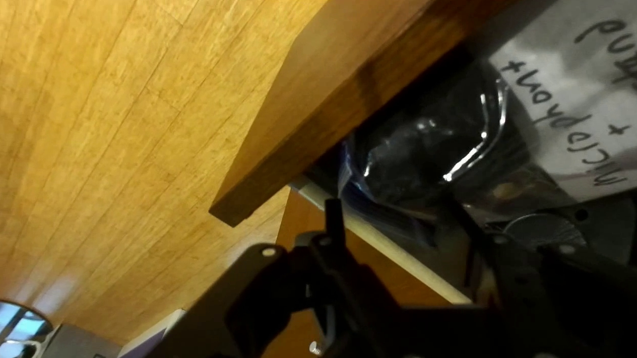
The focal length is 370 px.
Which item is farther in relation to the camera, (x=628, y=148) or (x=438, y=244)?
(x=438, y=244)

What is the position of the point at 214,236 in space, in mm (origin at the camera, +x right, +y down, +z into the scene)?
(-495, 274, 1781)

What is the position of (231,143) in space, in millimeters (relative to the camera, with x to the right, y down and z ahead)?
(-324, -130, 1392)

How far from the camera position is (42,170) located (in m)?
1.638

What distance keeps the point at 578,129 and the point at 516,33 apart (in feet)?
0.175

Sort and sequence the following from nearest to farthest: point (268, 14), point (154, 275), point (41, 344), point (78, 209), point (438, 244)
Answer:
1. point (438, 244)
2. point (268, 14)
3. point (78, 209)
4. point (154, 275)
5. point (41, 344)

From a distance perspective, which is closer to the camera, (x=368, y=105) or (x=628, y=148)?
(x=368, y=105)

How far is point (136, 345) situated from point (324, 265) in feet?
10.018

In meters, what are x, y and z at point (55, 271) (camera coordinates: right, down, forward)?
(-1.559, 0.553, 2.228)

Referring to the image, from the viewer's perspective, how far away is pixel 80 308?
2.531 m

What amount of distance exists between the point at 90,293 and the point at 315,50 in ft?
8.831

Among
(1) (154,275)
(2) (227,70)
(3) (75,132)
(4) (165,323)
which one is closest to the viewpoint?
(2) (227,70)

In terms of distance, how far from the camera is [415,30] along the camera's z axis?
111 mm

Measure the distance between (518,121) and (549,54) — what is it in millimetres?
30

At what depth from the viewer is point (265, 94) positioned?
4.049 feet

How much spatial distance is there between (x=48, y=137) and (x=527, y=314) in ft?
5.951

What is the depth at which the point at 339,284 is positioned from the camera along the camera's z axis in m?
0.095

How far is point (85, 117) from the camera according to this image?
1.406 metres

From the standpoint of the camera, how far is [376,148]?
16.6 centimetres

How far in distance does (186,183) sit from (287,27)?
2.659 ft

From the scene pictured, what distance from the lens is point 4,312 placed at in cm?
266.6

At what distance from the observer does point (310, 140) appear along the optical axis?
14.4cm
